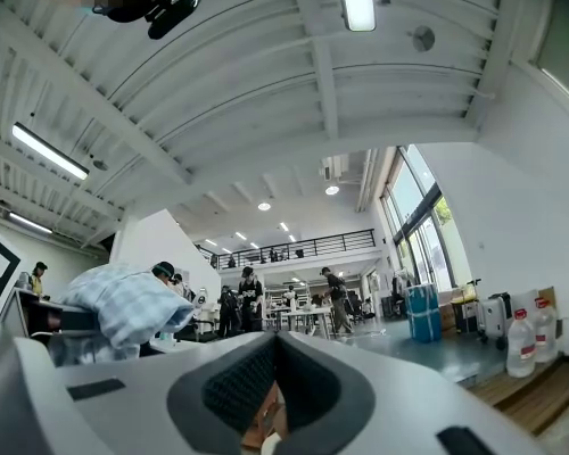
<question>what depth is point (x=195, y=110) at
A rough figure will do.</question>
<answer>Approximately 1.5 m</answer>
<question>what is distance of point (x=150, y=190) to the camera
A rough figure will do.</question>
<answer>Approximately 2.4 m</answer>
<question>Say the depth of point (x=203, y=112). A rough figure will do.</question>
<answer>Approximately 1.5 m</answer>
